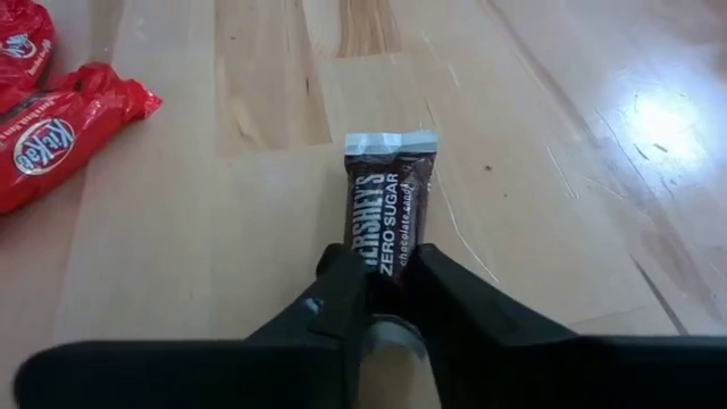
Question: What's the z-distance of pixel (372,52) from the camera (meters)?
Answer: Pixel (372,52) sits about 0.168 meters away.

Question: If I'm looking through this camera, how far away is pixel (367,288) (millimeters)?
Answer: Around 96 millimeters.

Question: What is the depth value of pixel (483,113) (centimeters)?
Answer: Maybe 15.1 centimeters.

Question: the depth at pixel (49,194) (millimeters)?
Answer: Depth: 123 millimeters.

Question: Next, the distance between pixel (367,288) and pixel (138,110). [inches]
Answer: 4.3 inches or so.

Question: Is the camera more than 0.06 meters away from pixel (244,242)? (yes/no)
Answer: Yes.

